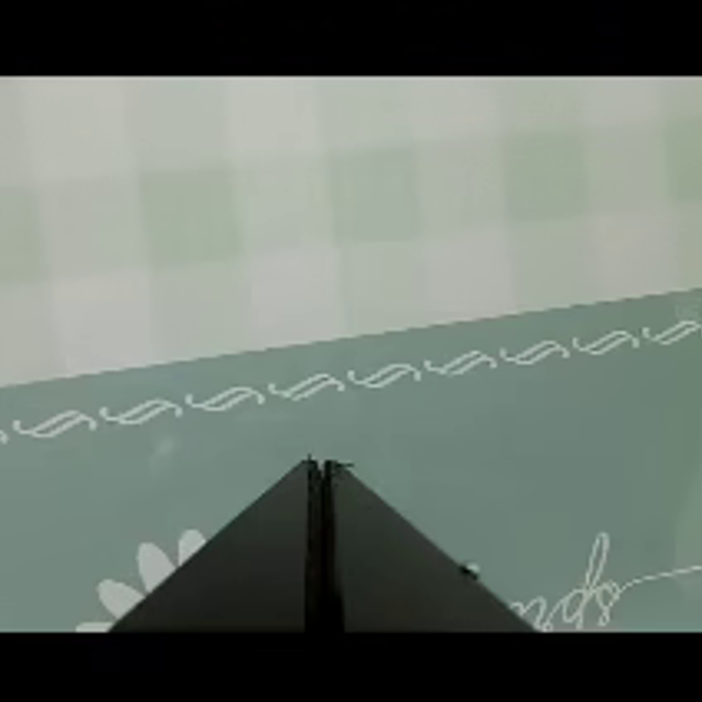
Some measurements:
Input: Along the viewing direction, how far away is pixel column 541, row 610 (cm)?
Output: 36.9 centimeters
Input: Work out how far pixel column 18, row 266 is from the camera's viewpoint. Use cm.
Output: 31.6 centimeters
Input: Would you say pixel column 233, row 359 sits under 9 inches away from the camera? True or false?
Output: False
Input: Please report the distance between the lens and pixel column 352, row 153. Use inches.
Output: 13.4 inches
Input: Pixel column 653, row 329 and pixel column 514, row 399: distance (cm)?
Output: 7.5 centimeters
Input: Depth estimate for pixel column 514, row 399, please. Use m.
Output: 0.361 meters
